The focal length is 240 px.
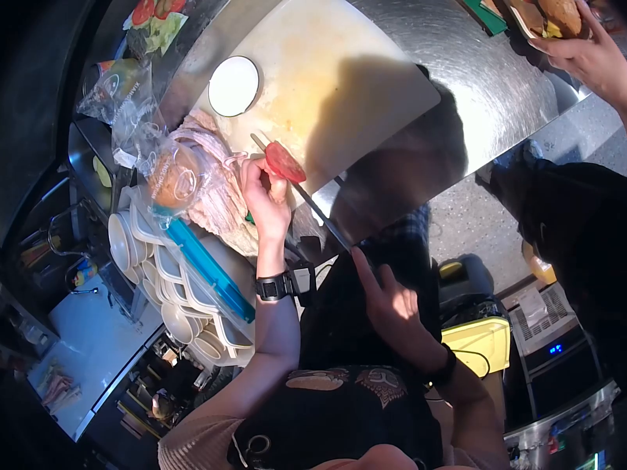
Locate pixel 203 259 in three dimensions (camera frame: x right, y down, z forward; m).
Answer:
(-0.189, 0.041, 0.379)

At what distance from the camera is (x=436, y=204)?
40.38 inches

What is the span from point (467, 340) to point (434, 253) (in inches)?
21.23

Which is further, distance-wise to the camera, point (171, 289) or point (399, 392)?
point (171, 289)

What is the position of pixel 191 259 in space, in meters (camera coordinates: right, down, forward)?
(-0.209, 0.040, 0.369)

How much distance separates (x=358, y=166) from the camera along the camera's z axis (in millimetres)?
332

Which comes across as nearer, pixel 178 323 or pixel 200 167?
pixel 200 167

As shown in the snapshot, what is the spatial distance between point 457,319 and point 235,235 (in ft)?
2.649

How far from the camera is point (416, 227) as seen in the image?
2.316 ft

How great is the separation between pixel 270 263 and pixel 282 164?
14.1 cm

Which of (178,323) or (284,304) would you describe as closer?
(284,304)

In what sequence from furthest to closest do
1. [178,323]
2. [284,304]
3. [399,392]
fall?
1. [178,323]
2. [284,304]
3. [399,392]

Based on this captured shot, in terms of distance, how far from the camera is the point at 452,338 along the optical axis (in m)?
0.717

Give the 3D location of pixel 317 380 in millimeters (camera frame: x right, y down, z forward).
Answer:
(3, 188, 270)

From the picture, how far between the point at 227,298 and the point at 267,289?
0.099 m

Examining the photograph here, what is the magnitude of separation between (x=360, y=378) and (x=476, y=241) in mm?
1075

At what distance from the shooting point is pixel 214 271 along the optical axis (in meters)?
0.388

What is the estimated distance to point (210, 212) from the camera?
0.359 meters

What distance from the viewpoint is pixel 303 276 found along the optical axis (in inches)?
13.38

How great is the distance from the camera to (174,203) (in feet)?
1.046

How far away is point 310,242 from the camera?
423 millimetres

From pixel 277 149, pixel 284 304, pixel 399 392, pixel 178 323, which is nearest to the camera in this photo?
pixel 399 392

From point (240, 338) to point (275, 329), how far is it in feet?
0.468
